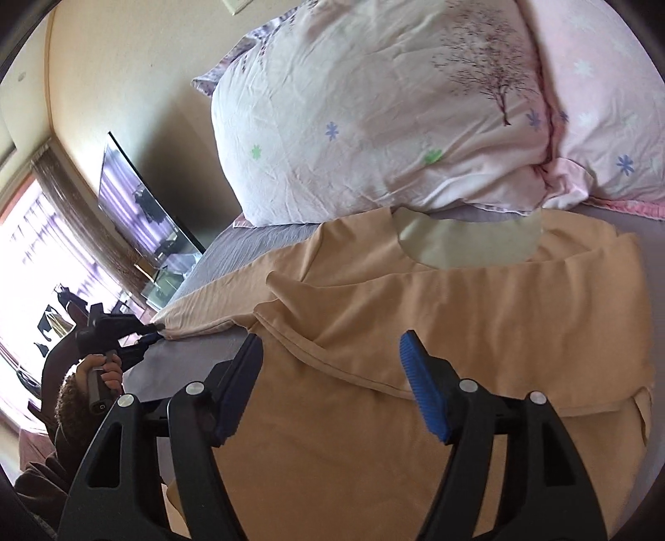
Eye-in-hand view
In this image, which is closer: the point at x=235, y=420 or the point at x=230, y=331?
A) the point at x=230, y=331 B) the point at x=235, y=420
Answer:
B
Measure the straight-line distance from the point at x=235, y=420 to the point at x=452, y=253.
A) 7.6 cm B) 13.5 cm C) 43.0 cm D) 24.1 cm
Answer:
D
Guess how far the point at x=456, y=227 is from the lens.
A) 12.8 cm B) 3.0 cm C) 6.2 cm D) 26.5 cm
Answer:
D
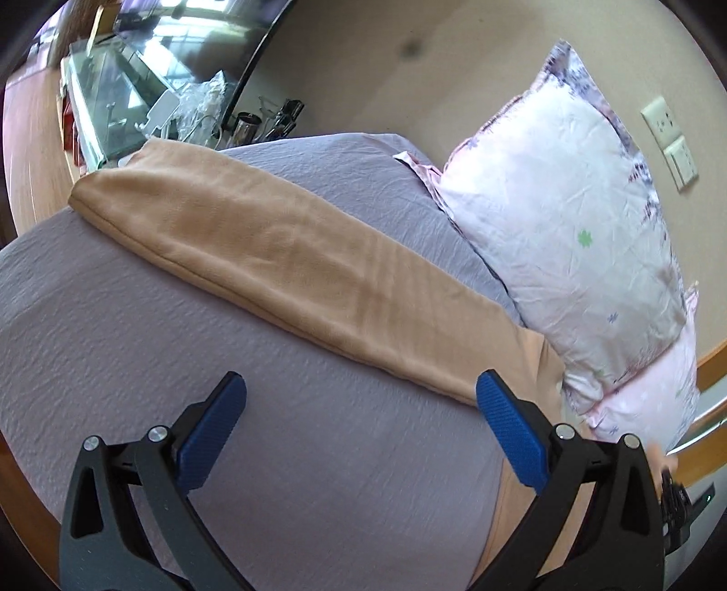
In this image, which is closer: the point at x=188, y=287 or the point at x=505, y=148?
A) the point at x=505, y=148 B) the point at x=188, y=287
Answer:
B
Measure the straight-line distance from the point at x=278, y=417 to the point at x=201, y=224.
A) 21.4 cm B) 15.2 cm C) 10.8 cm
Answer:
C
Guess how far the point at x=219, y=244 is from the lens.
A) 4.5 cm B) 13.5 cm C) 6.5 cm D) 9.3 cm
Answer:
B
